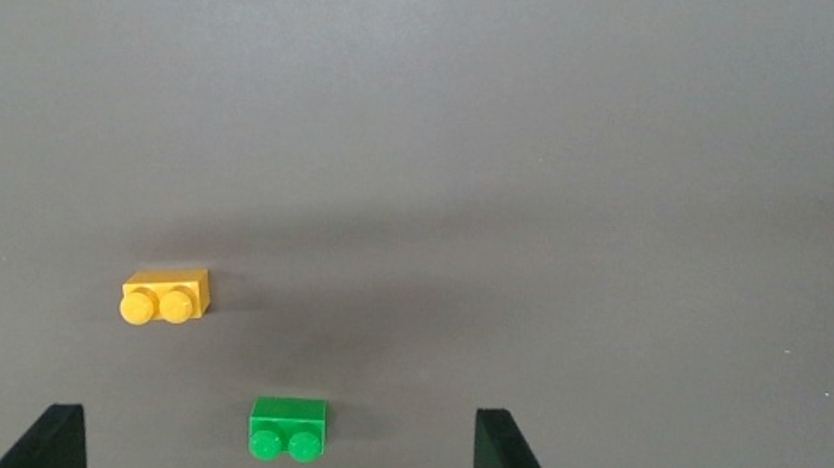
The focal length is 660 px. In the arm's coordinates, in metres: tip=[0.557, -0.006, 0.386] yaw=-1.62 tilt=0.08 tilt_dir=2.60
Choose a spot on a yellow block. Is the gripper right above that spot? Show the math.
Yellow block: pixel (174, 296)
Where the gripper would land: (331, 171)
Gap right in the picture: about -0.123 m
Gap up in the picture: about -0.089 m
Picture right, in the arm's axes = (cos(yaw), sin(yaw)) = (cos(-1.62), sin(-1.62)) = (-0.049, -0.999)
Picture up, in the arm's axes = (-sin(yaw), cos(yaw)) = (0.999, -0.049)
Move = gap right * picture right + gap up * picture up = -0.123 * (-0.049, -0.999) + (-0.089) * (0.999, -0.049) = (-0.083, 0.127) m
Target = tip + move = (0.557, -0.006) + (-0.083, 0.127) = (0.474, 0.121) m
Distance to move = sqrt((-0.083)^2 + 0.127^2) = 0.152 m
Lined up (within 0.02 m)? 0.152 >= 0.02, so no
